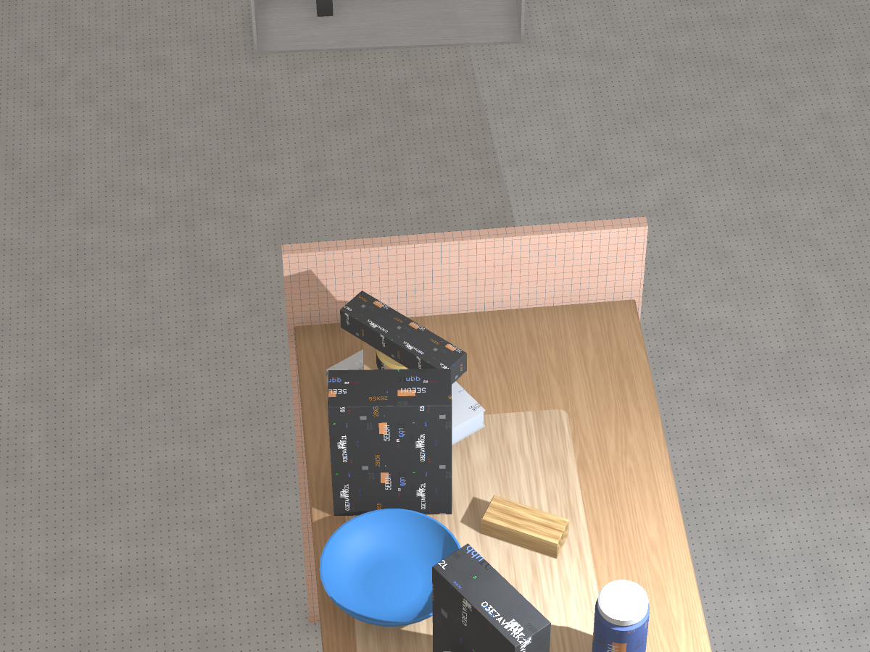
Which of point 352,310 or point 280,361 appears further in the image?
point 280,361

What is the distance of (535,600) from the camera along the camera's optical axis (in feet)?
10.666

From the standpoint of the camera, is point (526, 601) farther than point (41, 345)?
No

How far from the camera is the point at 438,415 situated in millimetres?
3194

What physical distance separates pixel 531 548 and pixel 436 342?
1.015 feet

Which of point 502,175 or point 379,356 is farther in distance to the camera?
point 502,175

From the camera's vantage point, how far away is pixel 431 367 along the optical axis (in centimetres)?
332.4

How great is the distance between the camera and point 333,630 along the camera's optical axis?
10.563ft

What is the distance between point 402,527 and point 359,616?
15.5 centimetres

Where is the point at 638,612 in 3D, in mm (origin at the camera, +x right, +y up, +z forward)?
(254, -357, 3055)

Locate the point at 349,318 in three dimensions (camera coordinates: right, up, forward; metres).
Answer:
(-0.118, 0.011, 3.387)

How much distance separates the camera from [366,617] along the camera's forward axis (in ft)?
10.542

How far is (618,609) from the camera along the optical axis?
10.032ft

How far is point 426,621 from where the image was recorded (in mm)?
3229

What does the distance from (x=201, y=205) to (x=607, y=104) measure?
85.9 centimetres

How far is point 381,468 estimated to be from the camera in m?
3.273

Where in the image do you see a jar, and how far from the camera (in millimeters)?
(620, 618), 3049 millimeters

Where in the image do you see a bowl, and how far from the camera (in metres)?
(385, 566), 3.285 metres

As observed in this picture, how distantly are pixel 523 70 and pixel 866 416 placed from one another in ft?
3.665
